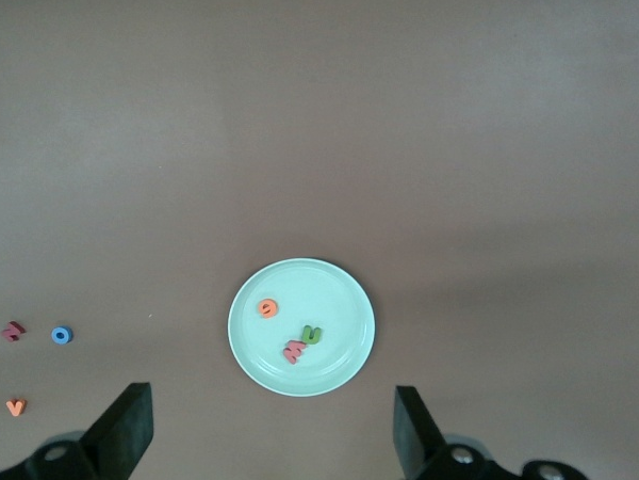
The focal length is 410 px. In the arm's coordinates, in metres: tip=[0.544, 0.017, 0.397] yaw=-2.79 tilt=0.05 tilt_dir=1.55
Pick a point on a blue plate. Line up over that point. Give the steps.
Blue plate: pixel (314, 293)
Where the gripper would land: (298, 241)
Offset right in the picture ≈ 0.022 m
Offset up in the picture ≈ -0.072 m
Picture right, in the arm's axes = (cos(yaw), sin(yaw)) = (cos(-2.79), sin(-2.79)) = (-0.939, -0.344)
Picture up, in the arm's axes = (-sin(yaw), cos(yaw)) = (0.344, -0.939)
Move = offset right × picture right + offset up × picture up = 0.022 × (-0.939, -0.344) + (-0.072) × (0.344, -0.939) = (-0.045, 0.060) m
Target = tip + move = (0.544, 0.017) + (-0.045, 0.060) = (0.499, 0.077) m
Distance to move = √((-0.045)² + 0.060²) = 0.075 m
Lined up before moving (within 0.02 m)? 0.075 ≥ 0.02, so no
